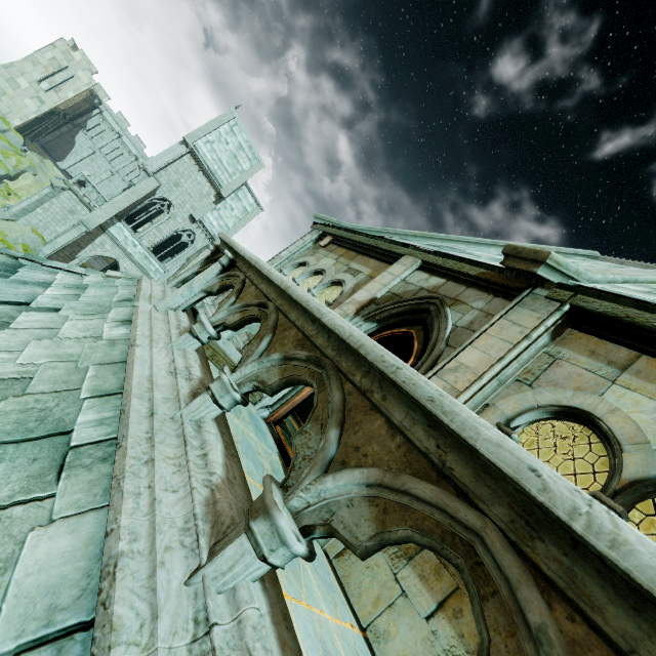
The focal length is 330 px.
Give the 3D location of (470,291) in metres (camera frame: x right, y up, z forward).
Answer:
(2.17, 0.55, 4.97)

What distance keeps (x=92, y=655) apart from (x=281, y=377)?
120 centimetres

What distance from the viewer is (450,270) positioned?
5.52m

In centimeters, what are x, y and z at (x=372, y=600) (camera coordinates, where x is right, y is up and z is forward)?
(39, -238, 287)

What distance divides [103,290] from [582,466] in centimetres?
1758

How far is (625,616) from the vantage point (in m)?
0.69

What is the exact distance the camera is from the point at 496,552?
858 mm

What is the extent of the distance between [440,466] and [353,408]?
48 cm

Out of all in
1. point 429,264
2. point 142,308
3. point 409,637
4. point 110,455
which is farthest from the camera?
point 429,264

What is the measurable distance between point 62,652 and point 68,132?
70.6 meters

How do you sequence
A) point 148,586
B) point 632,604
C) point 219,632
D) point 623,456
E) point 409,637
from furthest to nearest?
point 623,456
point 409,637
point 148,586
point 219,632
point 632,604

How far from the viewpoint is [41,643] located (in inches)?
37.0

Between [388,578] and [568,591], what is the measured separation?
2731mm

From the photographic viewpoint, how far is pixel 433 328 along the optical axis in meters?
5.00

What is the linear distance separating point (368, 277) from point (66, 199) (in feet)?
100

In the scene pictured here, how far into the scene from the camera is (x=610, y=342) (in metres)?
3.57

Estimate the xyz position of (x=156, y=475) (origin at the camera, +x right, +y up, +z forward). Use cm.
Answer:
(-80, -69, 153)

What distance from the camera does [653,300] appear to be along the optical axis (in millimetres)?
3570

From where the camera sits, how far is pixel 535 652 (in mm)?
728

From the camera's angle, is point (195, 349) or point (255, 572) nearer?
point (255, 572)

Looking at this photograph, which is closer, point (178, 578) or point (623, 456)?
point (178, 578)

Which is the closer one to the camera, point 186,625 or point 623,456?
point 186,625

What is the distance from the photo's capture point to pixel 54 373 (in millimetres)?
2207
